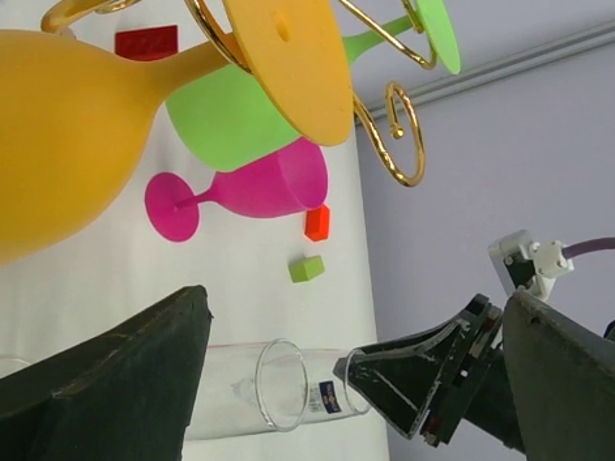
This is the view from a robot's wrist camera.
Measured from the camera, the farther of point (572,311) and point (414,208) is point (414,208).
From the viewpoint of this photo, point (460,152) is 1.003 m away.
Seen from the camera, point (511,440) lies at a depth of 0.366 m.
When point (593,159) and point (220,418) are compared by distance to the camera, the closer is point (220,418).
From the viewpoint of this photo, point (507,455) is 0.857 m away.
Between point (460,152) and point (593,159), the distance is 0.226 m.
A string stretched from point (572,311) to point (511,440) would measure 0.558 m.
